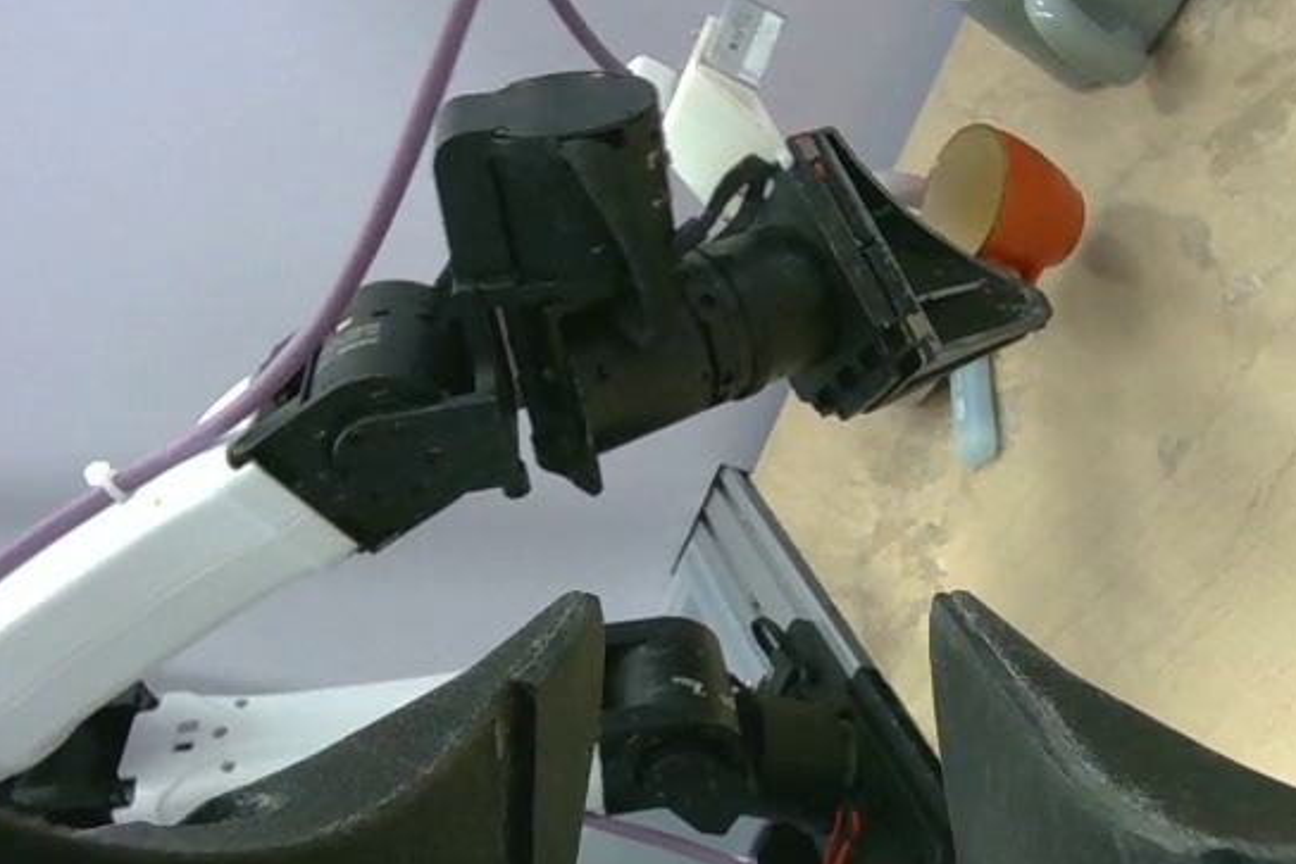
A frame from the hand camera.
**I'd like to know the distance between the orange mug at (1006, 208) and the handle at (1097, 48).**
98 mm

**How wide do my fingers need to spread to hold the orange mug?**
50 mm

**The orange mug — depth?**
419 mm

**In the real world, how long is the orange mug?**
71 mm

